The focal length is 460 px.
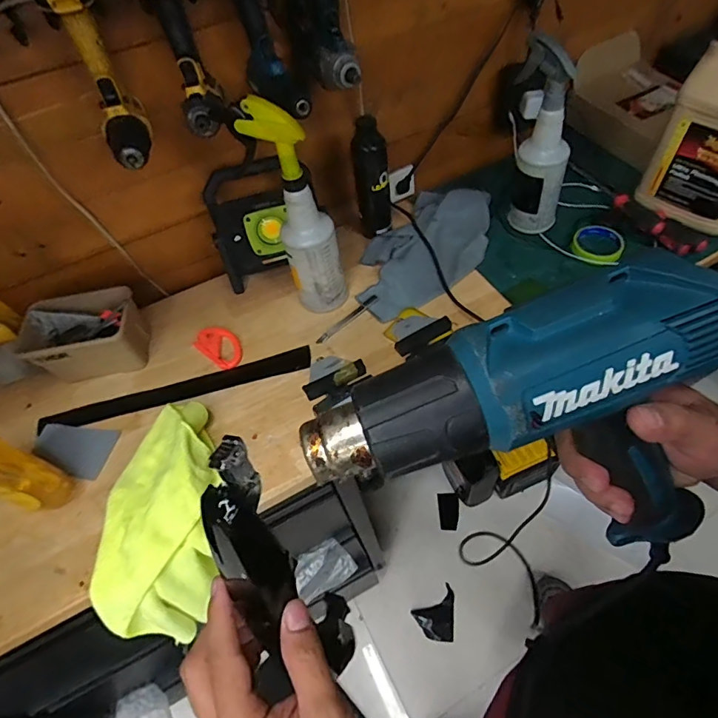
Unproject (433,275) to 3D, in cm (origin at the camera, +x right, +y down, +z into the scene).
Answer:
(13.3, -14.7, 79.5)

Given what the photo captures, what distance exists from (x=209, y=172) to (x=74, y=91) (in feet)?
0.641

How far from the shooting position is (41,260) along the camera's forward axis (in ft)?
2.499

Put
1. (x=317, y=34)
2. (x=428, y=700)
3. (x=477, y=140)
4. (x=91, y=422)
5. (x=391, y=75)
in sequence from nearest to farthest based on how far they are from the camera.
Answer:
(x=317, y=34)
(x=91, y=422)
(x=391, y=75)
(x=477, y=140)
(x=428, y=700)

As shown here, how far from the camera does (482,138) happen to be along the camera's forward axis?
37.56 inches

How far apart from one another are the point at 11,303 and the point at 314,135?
0.578 metres

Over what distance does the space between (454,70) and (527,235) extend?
357 millimetres

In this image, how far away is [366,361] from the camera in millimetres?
739

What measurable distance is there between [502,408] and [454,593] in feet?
3.928

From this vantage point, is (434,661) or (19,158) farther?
(434,661)

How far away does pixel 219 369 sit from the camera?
0.745 meters

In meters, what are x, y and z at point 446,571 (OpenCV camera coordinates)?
(0.245, 0.587, 1.246)

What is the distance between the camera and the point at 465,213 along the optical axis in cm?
83.5

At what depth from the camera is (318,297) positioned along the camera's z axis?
0.754m

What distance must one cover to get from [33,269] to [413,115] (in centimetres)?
74.9

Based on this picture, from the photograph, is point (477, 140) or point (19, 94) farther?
point (477, 140)

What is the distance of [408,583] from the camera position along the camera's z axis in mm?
1241

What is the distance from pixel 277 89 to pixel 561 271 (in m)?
0.536

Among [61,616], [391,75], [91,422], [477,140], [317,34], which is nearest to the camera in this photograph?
[61,616]

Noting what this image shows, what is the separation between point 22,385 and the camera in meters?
0.776

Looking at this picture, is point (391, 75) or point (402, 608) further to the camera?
point (402, 608)

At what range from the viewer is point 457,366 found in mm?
228

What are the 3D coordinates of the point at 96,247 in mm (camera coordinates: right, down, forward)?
(-430, -184, 779)
